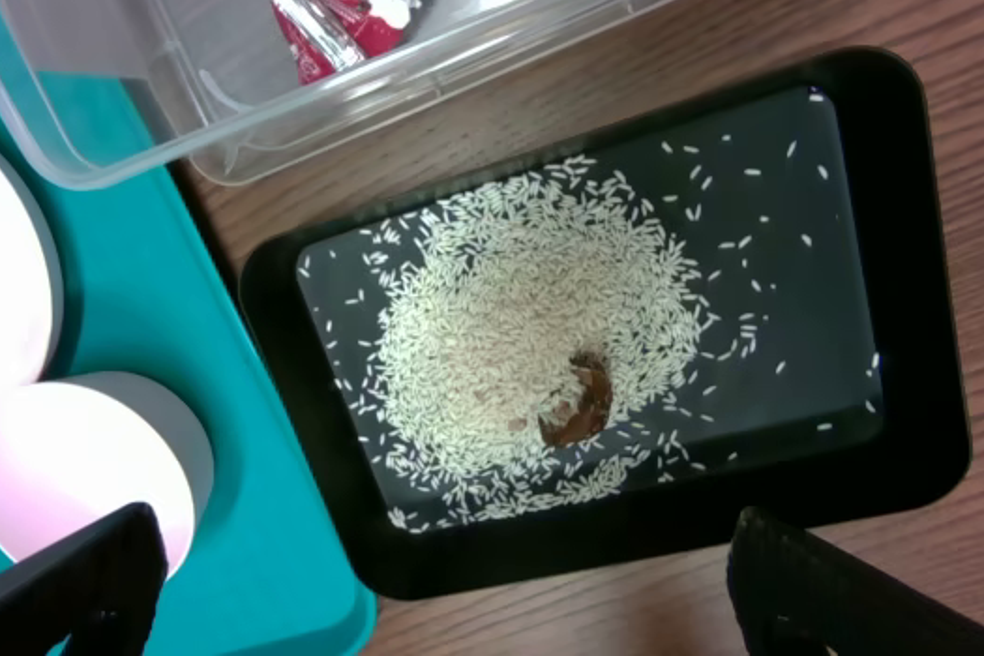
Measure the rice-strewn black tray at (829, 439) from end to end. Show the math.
True size ≈ 27.1 cm
Endpoints: (311, 465), (941, 258)
Size in the image = √((941 − 311)² + (465 − 258)²) = 663 px
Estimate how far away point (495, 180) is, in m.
0.273
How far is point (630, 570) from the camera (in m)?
0.326
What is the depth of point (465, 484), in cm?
31.8
